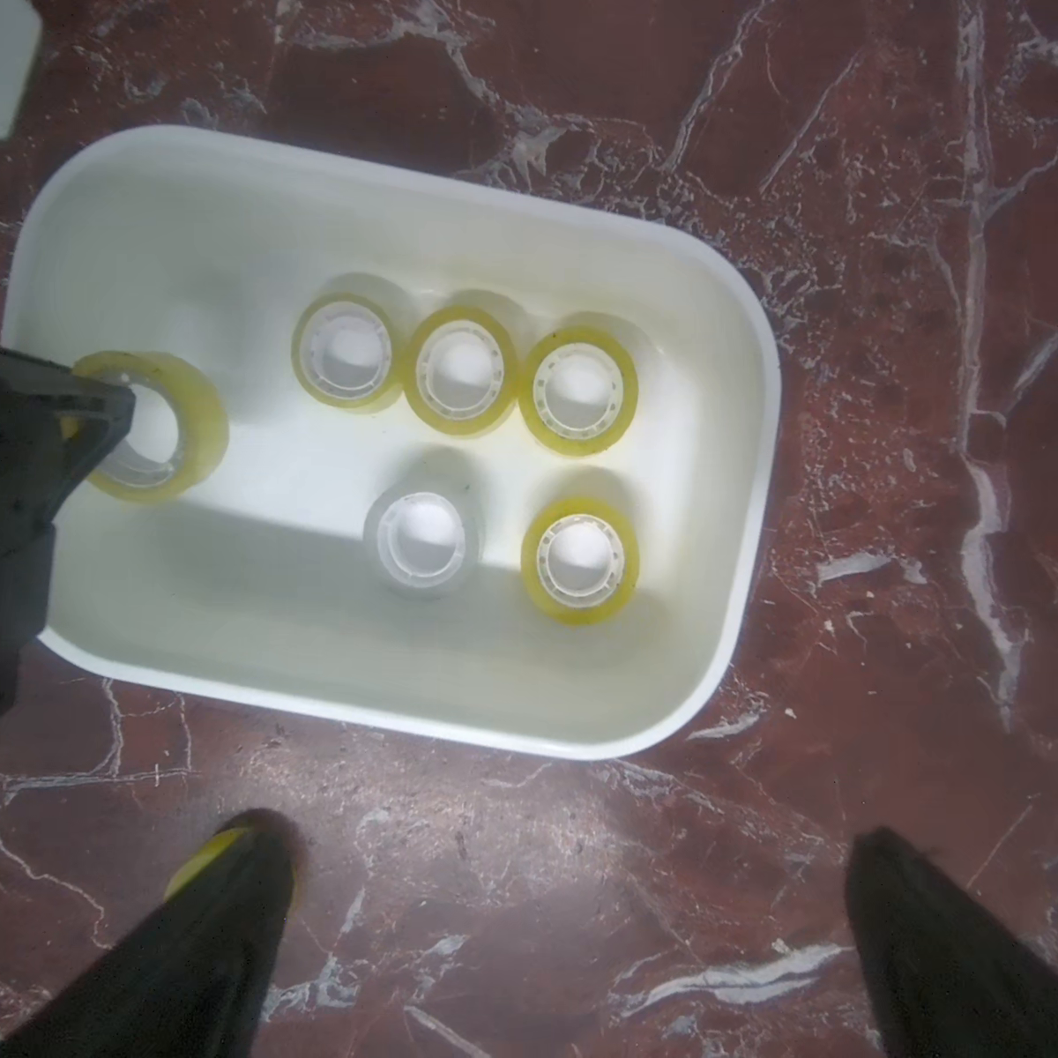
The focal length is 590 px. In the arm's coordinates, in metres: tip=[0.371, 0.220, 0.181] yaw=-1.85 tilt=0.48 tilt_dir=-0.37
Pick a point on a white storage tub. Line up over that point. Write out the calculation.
White storage tub: pixel (218, 592)
Spot straight below the gripper: (551, 654)
Offset right in the image ≈ -0.137 m
Offset up in the image ≈ 0.023 m
Image right, in the arm's axes = (cos(yaw), sin(yaw)) = (cos(-1.85), sin(-1.85)) = (-0.276, -0.961)
Image up, in the arm's axes = (-sin(yaw), cos(yaw)) = (0.961, -0.276)
Move = offset right × image right + offset up × image up = -0.137 × (-0.276, -0.961) + 0.023 × (0.961, -0.276) = (0.060, 0.125) m
New position = tip + move = (0.371, 0.220) + (0.060, 0.125) = (0.431, 0.345) m
Length of the move = √(0.060² + 0.125²) = 0.139 m
Lined up to begin with (within 0.02 m)? 0.139 ≥ 0.02, so no
